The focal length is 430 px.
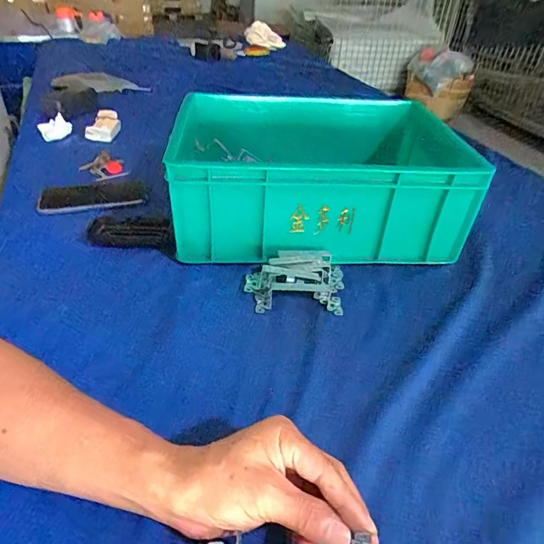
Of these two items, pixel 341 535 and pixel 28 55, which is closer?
pixel 341 535

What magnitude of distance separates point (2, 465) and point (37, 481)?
3.0cm

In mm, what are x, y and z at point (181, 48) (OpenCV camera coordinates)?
(-342, -850, 1615)

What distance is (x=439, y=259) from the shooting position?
0.589 meters

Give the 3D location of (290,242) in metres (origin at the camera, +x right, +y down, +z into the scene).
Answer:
(0.025, -0.040, 0.585)

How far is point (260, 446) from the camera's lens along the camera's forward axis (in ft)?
0.952

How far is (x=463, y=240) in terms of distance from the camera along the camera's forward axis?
574 mm

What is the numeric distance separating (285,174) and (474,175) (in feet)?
0.740

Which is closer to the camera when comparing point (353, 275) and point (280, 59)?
point (353, 275)

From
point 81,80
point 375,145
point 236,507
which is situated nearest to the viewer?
point 236,507

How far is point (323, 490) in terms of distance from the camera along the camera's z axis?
28.0cm

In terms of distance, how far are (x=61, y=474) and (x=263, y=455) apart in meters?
0.149

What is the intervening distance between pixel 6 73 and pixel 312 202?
5.530 ft

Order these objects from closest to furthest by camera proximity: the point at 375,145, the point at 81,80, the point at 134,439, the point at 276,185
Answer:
the point at 134,439
the point at 276,185
the point at 375,145
the point at 81,80

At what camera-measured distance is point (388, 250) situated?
583mm

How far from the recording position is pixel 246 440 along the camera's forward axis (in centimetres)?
29.5

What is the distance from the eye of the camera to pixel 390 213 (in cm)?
55.2

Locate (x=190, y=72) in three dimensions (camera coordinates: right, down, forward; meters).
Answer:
(-0.281, -0.688, 1.465)

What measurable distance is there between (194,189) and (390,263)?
0.935 ft

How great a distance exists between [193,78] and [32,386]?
53.40 inches

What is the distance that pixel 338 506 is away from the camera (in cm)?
27.6

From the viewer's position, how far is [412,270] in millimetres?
593

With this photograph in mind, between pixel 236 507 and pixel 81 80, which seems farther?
pixel 81 80
